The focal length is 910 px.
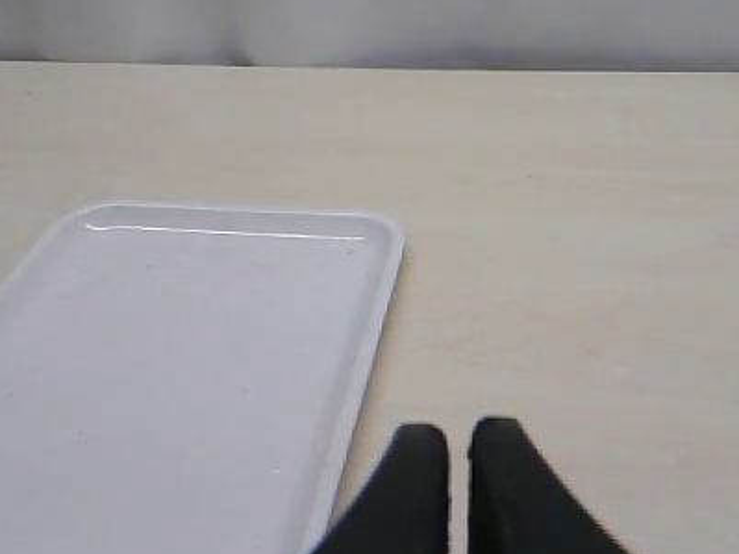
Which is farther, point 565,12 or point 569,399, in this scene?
point 565,12

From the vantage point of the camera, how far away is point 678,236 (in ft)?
1.655

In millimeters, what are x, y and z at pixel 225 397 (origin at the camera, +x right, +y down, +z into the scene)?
(-64, 54, 414)

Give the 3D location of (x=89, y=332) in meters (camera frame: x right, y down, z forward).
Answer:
(-0.137, 0.027, 0.459)

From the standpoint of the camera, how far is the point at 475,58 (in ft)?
2.361

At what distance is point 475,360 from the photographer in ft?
1.398

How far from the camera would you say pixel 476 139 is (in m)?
0.617

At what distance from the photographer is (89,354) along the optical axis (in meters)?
0.446

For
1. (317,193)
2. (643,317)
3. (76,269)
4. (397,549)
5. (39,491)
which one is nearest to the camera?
(397,549)

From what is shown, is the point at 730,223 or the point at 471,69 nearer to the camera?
the point at 730,223

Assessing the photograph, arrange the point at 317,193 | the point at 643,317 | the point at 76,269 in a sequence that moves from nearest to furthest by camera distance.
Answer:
the point at 643,317
the point at 76,269
the point at 317,193

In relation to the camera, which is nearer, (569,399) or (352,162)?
(569,399)

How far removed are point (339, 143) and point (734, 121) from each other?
273mm

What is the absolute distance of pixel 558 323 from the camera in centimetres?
44.5

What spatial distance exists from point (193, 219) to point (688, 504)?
1.038ft

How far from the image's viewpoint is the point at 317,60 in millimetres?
740

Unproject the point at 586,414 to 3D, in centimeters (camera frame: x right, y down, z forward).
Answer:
(9.4, 6.0, 39.2)

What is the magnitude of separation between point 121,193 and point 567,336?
29.8 cm

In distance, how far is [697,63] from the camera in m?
0.693

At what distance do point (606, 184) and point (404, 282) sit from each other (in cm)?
16.1

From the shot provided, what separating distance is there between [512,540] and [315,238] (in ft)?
1.447

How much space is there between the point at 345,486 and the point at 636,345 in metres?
0.158

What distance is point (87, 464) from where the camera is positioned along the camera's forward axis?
1.266 ft
